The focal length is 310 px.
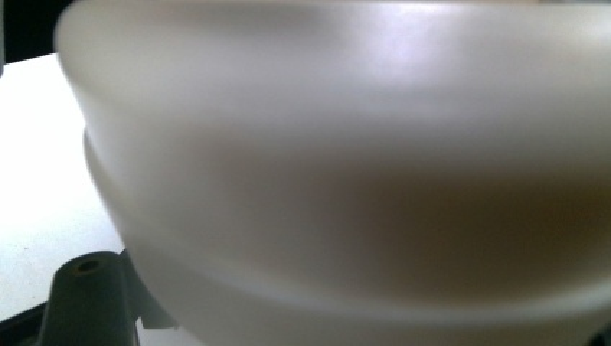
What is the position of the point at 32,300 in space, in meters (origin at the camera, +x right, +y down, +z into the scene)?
(-0.114, 0.053, 0.130)

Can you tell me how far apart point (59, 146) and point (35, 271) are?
10.4 cm

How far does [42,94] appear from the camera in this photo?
26.5 centimetres

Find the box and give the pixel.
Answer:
(346, 166)

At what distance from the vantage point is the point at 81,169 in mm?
192

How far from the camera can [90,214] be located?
0.544 feet

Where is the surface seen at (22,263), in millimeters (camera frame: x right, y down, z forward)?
(-129, 41, 143)

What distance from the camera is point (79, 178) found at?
187 millimetres

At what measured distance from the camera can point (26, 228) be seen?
157 millimetres

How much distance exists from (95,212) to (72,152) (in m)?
0.066

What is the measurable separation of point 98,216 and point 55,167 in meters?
0.060

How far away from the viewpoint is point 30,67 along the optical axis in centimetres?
31.3

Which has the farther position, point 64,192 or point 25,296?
point 64,192

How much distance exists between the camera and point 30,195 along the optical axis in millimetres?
175

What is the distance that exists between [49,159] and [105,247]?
94mm

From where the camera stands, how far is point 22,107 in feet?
0.811
